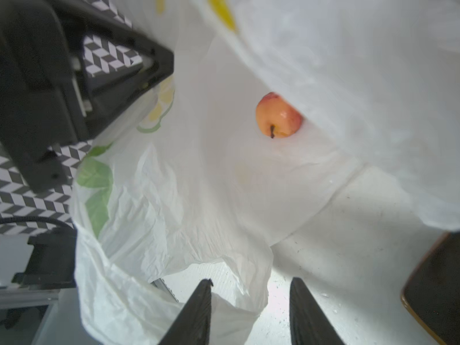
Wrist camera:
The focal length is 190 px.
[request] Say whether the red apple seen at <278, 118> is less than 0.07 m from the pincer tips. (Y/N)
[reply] N.
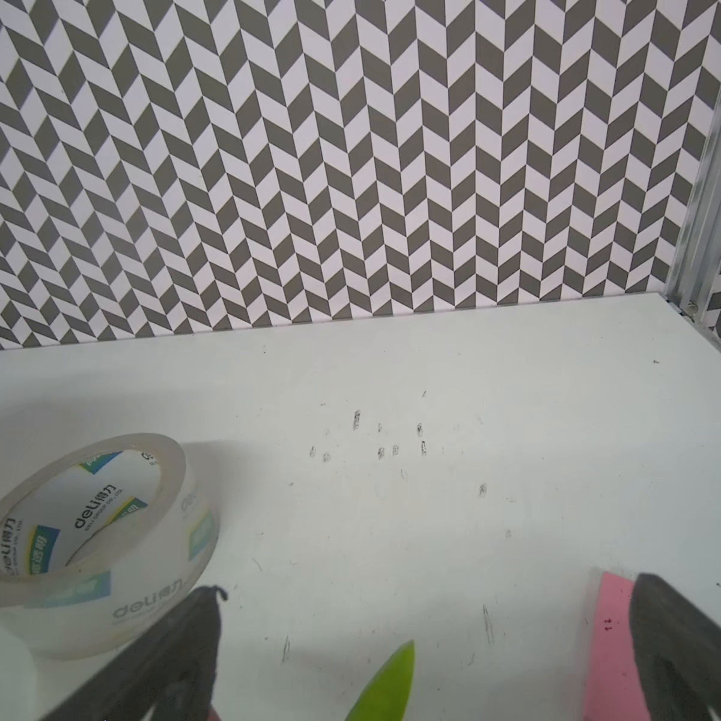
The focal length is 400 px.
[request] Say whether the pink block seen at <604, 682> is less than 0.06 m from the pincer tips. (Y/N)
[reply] N.
